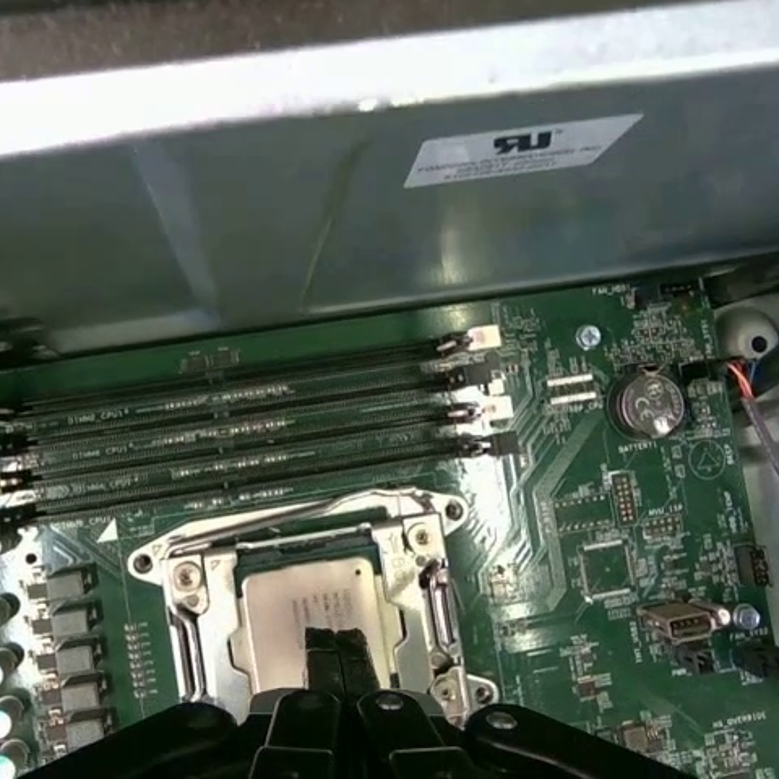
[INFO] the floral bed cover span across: Not visible.
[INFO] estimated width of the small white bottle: No small white bottle visible.
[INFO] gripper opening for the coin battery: 2.4 centimetres.
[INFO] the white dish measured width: Can't see any white dish.
